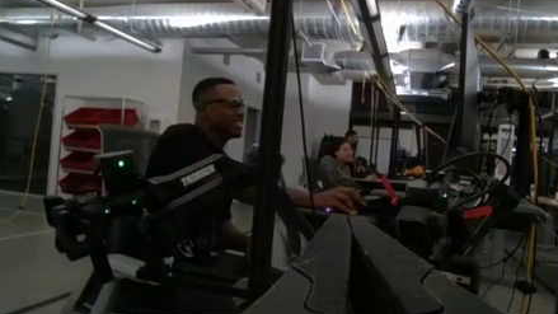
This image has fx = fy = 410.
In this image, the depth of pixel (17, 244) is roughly three hundred fifty-seven centimetres.
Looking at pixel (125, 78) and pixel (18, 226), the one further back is pixel (125, 78).
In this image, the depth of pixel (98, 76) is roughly five hundred fourteen centimetres.
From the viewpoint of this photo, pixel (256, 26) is four hundred forty centimetres away.
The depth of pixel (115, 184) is eighty-two centimetres.
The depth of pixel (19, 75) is five hundred twenty-six centimetres.
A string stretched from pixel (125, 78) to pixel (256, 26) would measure one hundred eighty centimetres.
